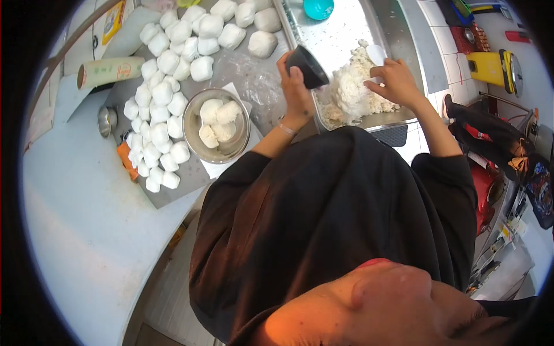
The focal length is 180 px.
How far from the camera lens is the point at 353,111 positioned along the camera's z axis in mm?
368

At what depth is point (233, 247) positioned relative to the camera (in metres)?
0.183

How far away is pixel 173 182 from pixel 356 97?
0.744 metres

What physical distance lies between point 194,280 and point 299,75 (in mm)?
326

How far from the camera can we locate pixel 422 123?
0.904 feet

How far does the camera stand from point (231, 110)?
452 millimetres

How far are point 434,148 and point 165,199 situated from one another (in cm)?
103.8

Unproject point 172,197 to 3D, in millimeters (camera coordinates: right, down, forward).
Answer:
(-585, 121, 680)

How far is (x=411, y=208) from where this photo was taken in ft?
0.561

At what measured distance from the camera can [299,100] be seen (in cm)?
28.5

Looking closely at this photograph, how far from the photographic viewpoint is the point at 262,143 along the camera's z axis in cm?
33.6

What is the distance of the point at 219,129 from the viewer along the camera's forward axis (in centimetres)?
51.9

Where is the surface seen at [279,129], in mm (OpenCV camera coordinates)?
(-33, -81, 335)

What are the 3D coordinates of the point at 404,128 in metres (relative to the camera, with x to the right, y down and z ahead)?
(0.602, -0.243, 0.841)

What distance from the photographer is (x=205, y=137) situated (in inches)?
19.62

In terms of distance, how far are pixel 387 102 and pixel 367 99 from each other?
61 mm

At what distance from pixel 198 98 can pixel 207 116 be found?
0.230ft
